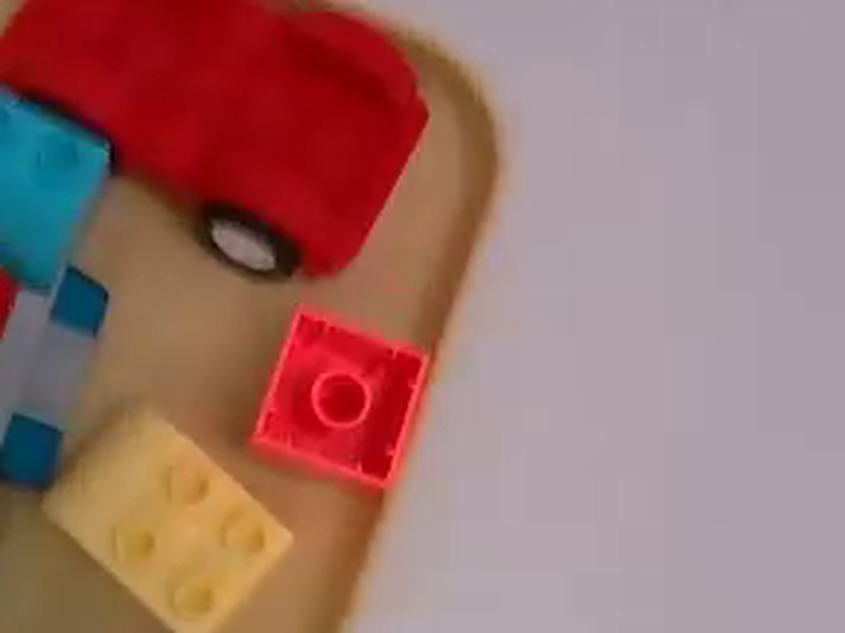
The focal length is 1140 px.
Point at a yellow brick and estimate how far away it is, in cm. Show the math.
Position in the image: (176, 529)
Edge pixels: (89, 449), (245, 594)
Apparent span = sqrt((245 - 89)**2 + (594 - 449)**2) = 213 px
Real span ~ 4.5 cm
Distance = focal length * real span / apparent span = 1140 * 4.5 / 213 = 24.1 cm
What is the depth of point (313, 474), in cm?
25.5
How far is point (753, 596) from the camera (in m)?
0.279
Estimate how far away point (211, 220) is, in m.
0.261
